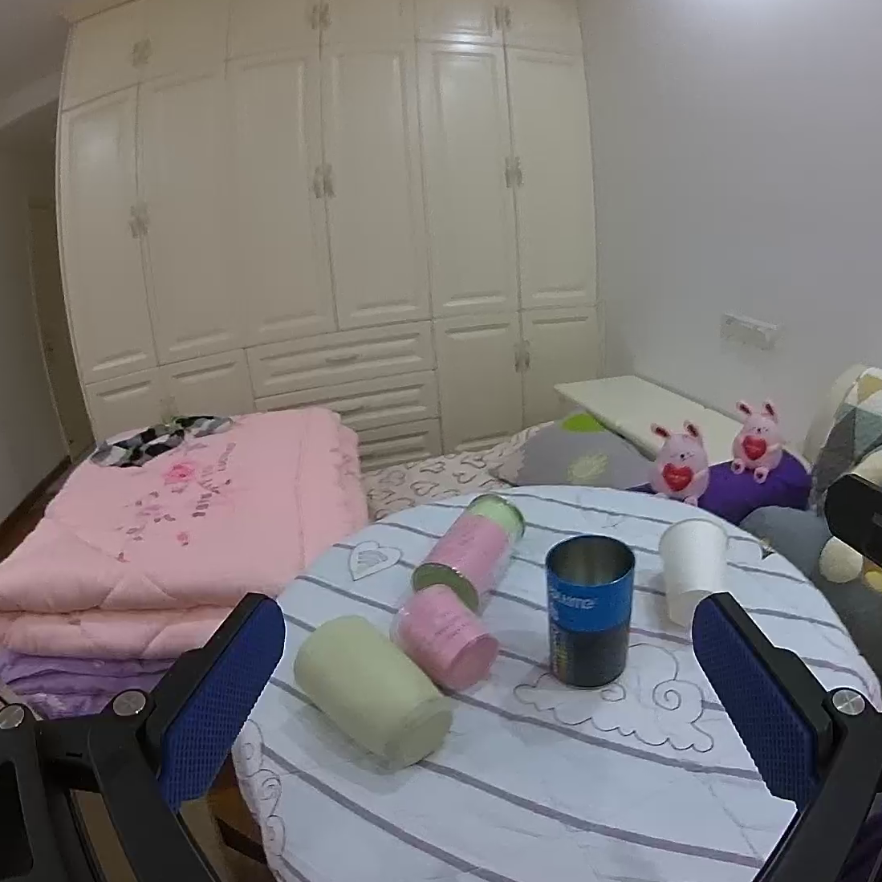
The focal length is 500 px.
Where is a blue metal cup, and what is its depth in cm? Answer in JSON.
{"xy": [589, 621], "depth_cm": 32.6}
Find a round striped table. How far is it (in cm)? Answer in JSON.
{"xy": [537, 810], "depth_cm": 25.8}
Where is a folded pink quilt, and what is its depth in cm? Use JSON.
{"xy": [176, 537], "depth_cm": 85.0}
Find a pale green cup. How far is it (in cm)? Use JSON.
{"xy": [372, 701], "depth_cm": 28.8}
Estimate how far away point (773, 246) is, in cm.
118.6
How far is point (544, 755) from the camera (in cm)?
29.9
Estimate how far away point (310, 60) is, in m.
1.450
